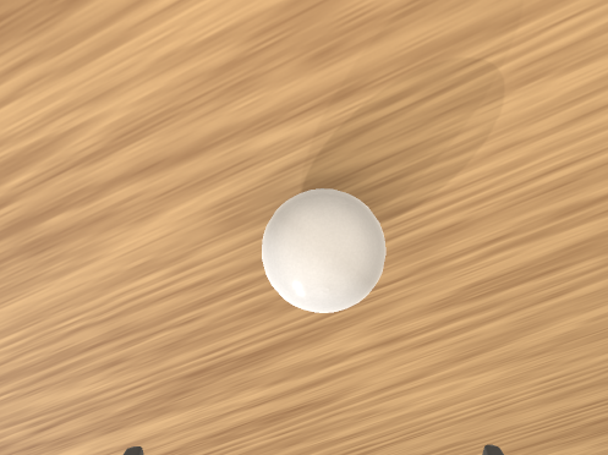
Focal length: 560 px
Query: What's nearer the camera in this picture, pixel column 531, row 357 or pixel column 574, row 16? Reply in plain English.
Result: Pixel column 574, row 16 is closer to the camera.
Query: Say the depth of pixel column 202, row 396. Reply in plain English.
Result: It's roughly 24.7 cm from the lens.
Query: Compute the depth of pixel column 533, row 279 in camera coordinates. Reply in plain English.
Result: About 21.1 cm.
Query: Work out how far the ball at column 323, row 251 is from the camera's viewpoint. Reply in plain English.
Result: The ball at column 323, row 251 sits about 15.9 cm away.
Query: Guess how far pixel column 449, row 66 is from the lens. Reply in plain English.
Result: Somewhere near 16.6 cm.
